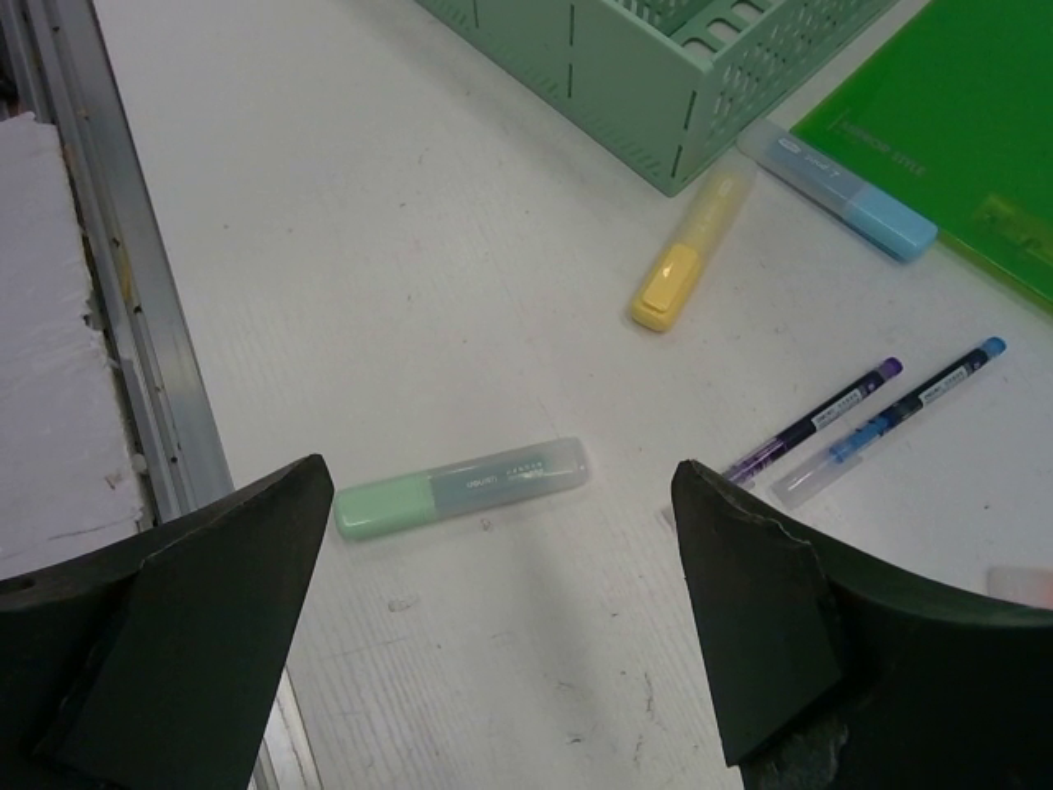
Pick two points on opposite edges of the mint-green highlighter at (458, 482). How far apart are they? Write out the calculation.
Real size ≈ 2.4 cm
Edge pixels: (454, 464), (465, 513)
Apparent size = sqrt((465 - 454)^2 + (513 - 464)^2) = 50 px
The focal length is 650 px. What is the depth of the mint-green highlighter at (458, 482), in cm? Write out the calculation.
Depth = focal length * real size / apparent size = 650 * 2.4 / 50 = 31.2 cm
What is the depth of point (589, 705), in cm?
27.7
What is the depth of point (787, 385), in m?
0.32
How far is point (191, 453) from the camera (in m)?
0.33
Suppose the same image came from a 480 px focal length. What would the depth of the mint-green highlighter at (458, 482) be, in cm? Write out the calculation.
Depth = focal length * real size / apparent size = 480 * 2.4 / 50 = 23.0 cm
